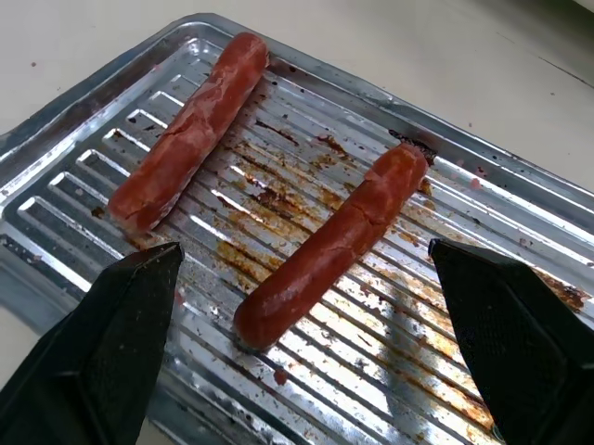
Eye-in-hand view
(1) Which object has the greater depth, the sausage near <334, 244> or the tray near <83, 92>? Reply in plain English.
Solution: The tray lies farther out.
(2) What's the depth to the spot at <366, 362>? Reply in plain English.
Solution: 0.107 meters or so.
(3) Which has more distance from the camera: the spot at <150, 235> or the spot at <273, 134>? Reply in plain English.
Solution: It would be the spot at <273, 134>.
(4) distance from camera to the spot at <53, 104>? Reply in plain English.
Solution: 0.140 meters, roughly.
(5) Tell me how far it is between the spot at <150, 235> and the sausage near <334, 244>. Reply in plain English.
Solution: roughly 0.061 meters
